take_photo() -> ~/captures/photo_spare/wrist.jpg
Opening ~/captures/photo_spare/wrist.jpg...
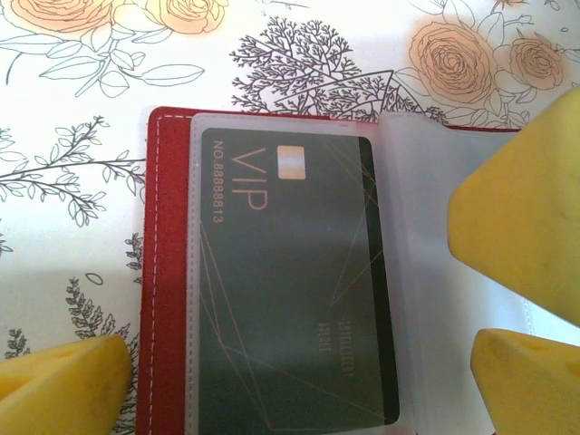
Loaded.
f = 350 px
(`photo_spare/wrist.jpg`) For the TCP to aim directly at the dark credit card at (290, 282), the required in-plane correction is 0.3 cm to the left and 1.2 cm up.
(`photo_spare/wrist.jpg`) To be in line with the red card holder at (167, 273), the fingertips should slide 3.6 cm to the left.
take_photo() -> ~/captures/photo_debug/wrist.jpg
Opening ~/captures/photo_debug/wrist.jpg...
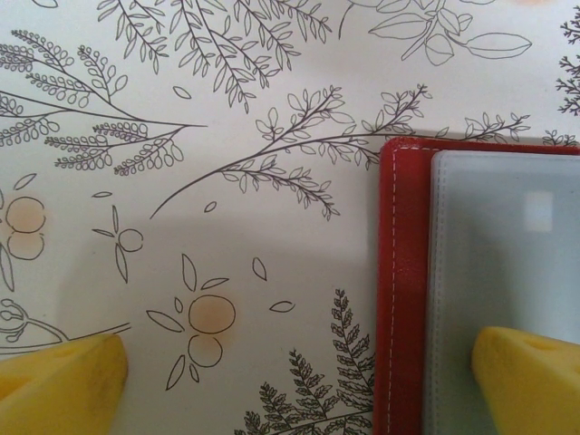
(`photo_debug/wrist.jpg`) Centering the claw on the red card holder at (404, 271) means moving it 2.9 cm to the right and 1.6 cm up.
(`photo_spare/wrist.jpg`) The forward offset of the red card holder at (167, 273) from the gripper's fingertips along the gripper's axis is 1.1 cm.
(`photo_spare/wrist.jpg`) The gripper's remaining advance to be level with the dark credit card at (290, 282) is 1.3 cm.
